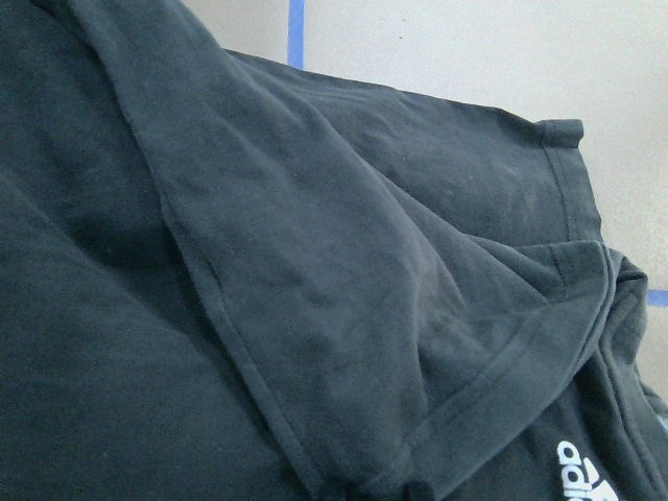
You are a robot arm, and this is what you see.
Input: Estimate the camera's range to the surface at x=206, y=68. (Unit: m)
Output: Estimated at 0.195 m.
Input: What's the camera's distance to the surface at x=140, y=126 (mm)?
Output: Close to 188 mm.
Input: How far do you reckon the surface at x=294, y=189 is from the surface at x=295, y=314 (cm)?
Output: About 5.1 cm, straight-line.
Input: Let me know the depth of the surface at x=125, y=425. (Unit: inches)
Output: That's 6.1 in.
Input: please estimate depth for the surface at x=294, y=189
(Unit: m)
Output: Its depth is about 0.189 m.
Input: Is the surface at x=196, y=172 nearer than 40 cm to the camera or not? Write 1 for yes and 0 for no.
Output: 1
